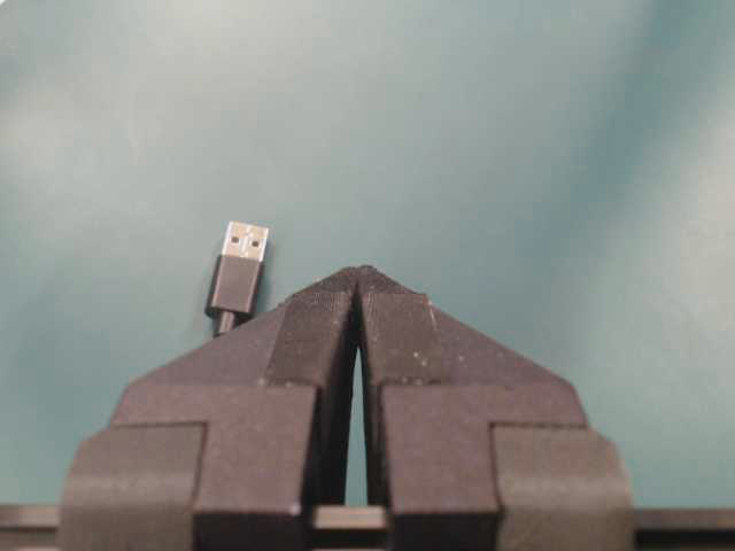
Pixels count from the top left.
Looking at this photo, what's the depth of the surface at (139, 51)? Use metres. Answer: The distance between the camera and the surface at (139, 51) comes out to 0.223 m.
Report the depth value at the surface at (49, 140). Use metres. Answer: The depth of the surface at (49, 140) is 0.209 m.
Estimate the camera's range to the surface at (688, 350). Use metres. Answer: By my estimate, the surface at (688, 350) is 0.216 m from the camera.
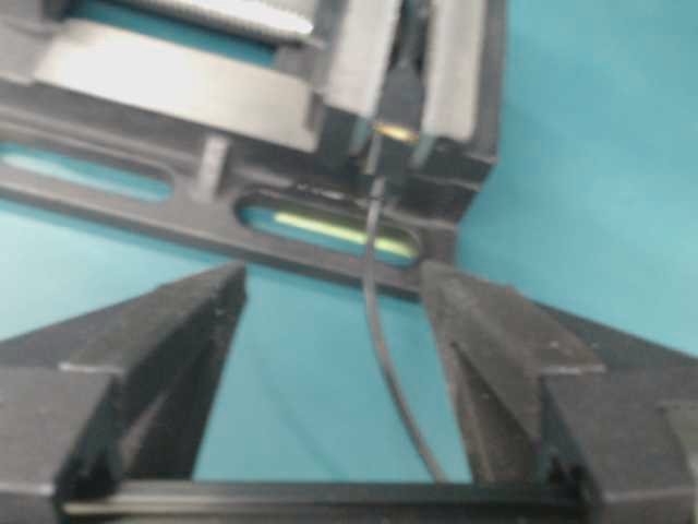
Looking at this photo, what's the depth of the surface at (77, 116)? Use metres. Answer: The distance between the camera and the surface at (77, 116) comes out to 0.276 m.
Report the depth value at the surface at (678, 296). Use metres. Answer: The depth of the surface at (678, 296) is 0.307 m.
Estimate the camera's range to the surface at (201, 28). Use metres. Answer: By my estimate, the surface at (201, 28) is 0.340 m from the camera.
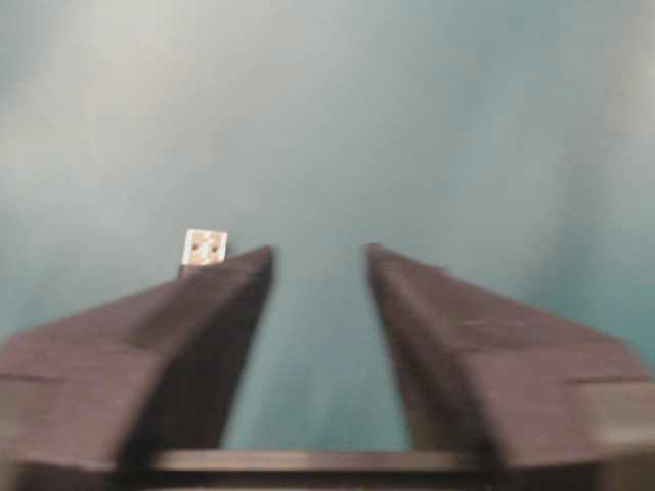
Looking at this photo, what's the depth of the surface at (423, 17)? Use metres. Answer: The distance between the camera and the surface at (423, 17) comes out to 0.226 m.
Report the depth value at the surface at (197, 107). Use metres. Answer: The depth of the surface at (197, 107) is 0.210 m.
Estimate the camera's range to the surface at (376, 74). Use metres. Answer: By my estimate, the surface at (376, 74) is 0.219 m from the camera.
